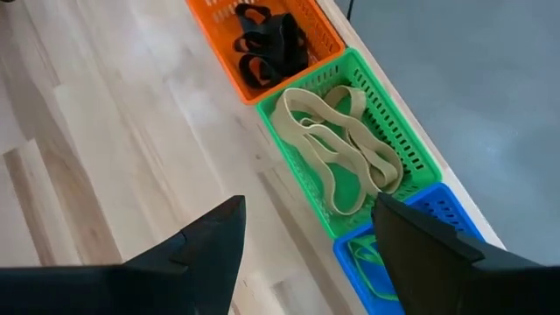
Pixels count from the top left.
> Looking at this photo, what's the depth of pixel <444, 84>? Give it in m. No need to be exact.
1.19 metres
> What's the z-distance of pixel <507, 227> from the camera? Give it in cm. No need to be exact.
107 centimetres
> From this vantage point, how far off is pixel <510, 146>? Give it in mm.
1123 millimetres
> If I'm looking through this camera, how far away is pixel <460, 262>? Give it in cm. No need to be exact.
6 centimetres
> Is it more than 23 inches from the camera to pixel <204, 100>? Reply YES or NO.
NO
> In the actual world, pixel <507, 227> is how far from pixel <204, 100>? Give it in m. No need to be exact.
1.23 metres
